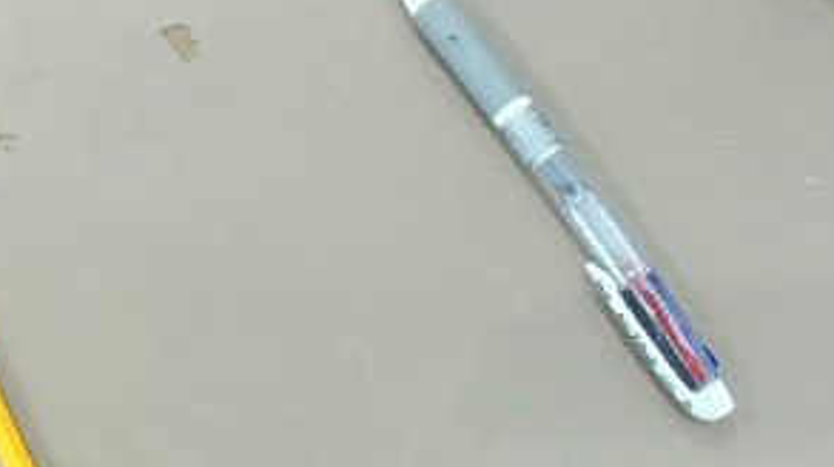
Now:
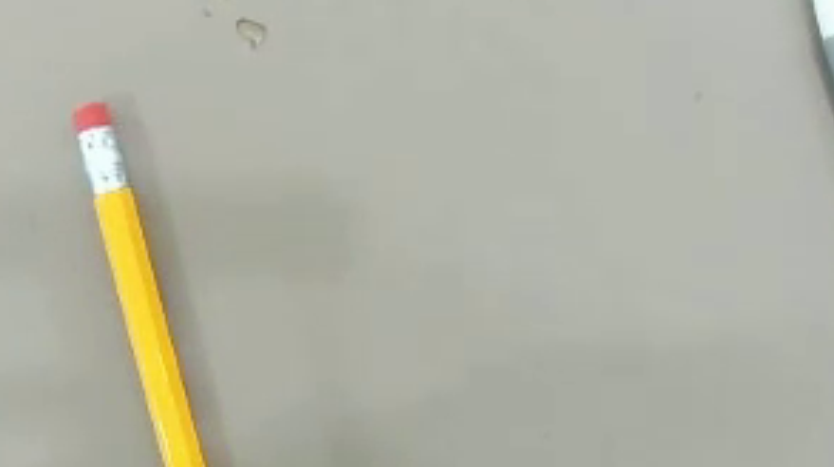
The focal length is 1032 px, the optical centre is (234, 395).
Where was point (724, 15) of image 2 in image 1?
[335, 29]
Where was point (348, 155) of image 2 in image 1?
[84, 204]
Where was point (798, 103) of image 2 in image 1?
[409, 70]
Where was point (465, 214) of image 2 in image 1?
[173, 222]
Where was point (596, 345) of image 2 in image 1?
[293, 287]
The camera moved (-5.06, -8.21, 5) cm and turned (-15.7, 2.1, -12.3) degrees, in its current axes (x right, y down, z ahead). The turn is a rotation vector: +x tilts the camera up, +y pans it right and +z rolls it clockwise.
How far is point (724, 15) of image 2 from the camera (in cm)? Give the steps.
Same point in image 1: (335, 29)
Lens distortion: too large to triangulate
Depth by eye ≈ 17.7 cm
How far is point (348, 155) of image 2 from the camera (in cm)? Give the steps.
Same point in image 1: (84, 204)
Lens distortion: small
Corrected for the turn = (84, 204) rotated by (15.7, -2.1, 12.3) degrees = (110, -149)
Shift in y = -149 - 155 = -304 px
Pixels from centre = -149 - 395 = -544 px
Depth = (focal length * move down - pixels from centre * move ahead) / shift = (1032 * (-8.21) - (-544) * 5) / (-304) = (-8472.72 - (-2720)) / (-304) = -5752.72 / (-304) = 18.9 cm
